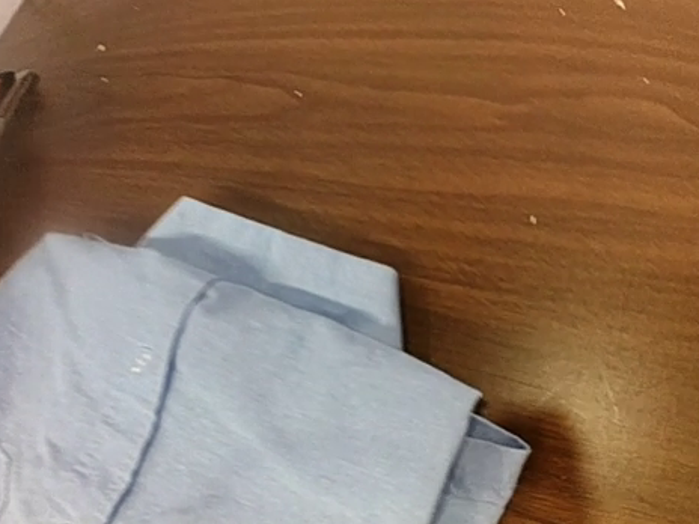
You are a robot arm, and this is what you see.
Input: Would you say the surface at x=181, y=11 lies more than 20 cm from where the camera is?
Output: yes
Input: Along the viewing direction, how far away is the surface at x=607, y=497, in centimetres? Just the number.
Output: 15.2
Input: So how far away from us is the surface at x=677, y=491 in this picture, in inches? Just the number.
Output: 5.6
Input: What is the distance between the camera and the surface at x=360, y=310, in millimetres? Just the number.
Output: 195
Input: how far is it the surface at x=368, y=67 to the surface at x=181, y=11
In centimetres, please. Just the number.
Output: 20.4
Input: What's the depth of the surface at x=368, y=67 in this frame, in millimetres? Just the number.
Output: 262
